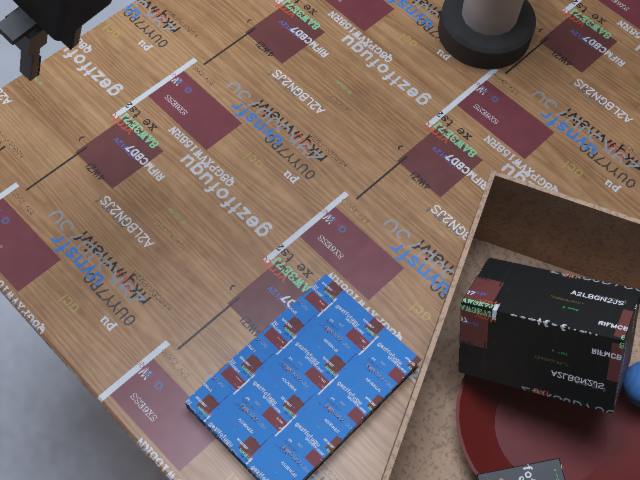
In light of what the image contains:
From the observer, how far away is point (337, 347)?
2.729ft

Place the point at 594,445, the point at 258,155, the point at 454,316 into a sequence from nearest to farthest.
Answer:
1. the point at 594,445
2. the point at 454,316
3. the point at 258,155

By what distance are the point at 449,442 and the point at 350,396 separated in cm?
9.9

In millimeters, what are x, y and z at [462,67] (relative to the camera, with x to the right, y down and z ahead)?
(161, -195, 1017)

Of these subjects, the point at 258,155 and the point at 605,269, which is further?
the point at 258,155

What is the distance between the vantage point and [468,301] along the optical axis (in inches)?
29.67

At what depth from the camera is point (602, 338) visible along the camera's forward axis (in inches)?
27.82

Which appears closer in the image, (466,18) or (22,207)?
(22,207)

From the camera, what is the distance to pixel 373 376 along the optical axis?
0.820 meters

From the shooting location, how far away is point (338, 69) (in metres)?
1.010

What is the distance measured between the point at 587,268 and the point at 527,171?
132 millimetres

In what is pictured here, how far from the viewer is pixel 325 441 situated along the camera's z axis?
2.591 feet

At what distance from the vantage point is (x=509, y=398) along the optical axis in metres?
0.828

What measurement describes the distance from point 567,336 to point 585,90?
390mm

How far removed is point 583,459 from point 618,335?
15.6 centimetres

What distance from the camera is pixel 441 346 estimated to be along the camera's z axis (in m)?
0.854

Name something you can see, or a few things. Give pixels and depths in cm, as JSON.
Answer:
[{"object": "book", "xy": [303, 384], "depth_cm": 81.4}]

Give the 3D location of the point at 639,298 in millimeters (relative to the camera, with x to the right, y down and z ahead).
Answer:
(266, 49, 747)
